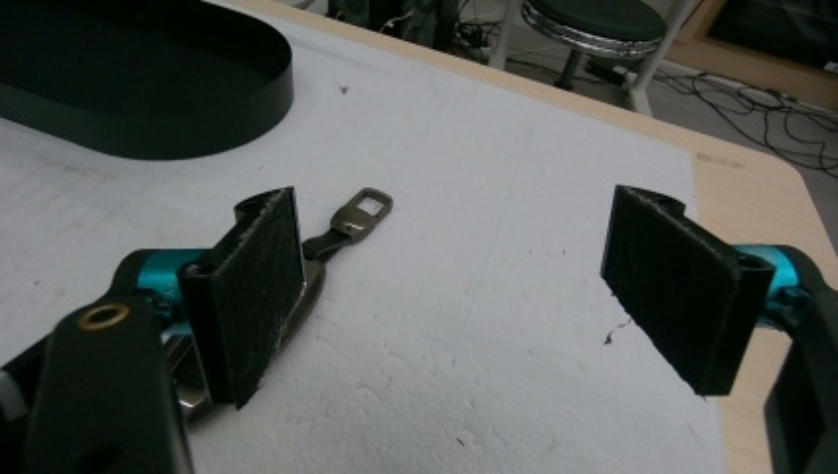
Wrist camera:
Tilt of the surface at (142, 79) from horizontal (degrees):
0
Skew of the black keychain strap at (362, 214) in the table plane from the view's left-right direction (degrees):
63
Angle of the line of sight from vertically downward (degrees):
43
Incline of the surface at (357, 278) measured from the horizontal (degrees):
0
